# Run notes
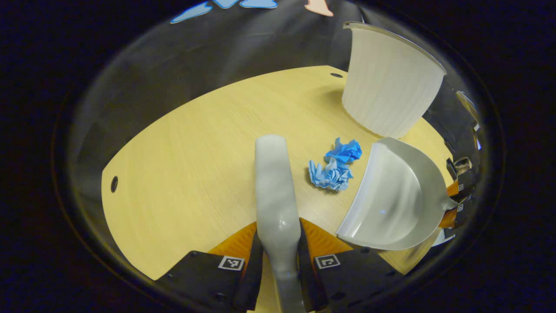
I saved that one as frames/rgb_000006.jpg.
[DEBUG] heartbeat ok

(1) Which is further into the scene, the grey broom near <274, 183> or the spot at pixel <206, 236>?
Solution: the spot at pixel <206, 236>
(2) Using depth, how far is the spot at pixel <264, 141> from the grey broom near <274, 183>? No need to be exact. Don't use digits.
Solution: six centimetres
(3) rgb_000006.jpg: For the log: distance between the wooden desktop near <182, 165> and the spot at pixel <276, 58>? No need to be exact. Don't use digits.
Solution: fifty centimetres
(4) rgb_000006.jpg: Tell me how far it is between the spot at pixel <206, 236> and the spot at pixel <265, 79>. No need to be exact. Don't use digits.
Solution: forty-nine centimetres
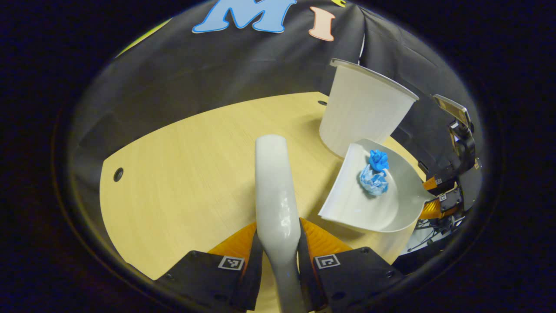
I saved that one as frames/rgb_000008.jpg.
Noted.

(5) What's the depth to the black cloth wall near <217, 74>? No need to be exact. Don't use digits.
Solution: thirty-two centimetres
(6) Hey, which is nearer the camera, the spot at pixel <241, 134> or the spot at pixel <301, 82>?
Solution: the spot at pixel <241, 134>
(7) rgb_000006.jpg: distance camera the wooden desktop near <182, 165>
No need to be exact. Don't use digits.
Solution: twenty-one centimetres
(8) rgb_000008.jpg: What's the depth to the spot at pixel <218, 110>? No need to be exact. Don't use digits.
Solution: thirty-five centimetres
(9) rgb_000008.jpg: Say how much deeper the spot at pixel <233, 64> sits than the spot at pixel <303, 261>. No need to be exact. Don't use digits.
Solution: twenty-six centimetres
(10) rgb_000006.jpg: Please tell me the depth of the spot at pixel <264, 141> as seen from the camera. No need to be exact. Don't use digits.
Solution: fifteen centimetres
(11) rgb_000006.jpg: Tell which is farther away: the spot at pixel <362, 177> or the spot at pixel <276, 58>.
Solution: the spot at pixel <276, 58>
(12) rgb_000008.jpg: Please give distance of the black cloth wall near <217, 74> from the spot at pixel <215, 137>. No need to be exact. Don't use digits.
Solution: twenty-five centimetres
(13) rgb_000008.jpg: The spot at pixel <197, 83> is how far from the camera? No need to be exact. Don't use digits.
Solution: thirty-one centimetres
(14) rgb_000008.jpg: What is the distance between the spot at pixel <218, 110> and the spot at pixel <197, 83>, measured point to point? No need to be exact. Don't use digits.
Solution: thirteen centimetres
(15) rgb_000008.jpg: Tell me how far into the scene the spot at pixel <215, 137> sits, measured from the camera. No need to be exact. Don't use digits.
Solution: twenty-seven centimetres
